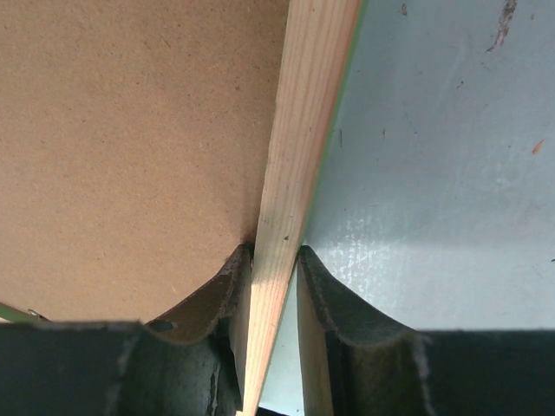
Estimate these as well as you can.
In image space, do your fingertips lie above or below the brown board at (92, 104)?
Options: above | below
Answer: below
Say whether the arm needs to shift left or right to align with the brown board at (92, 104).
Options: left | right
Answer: left
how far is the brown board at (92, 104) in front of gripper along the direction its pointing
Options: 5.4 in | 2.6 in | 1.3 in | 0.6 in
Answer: 1.3 in
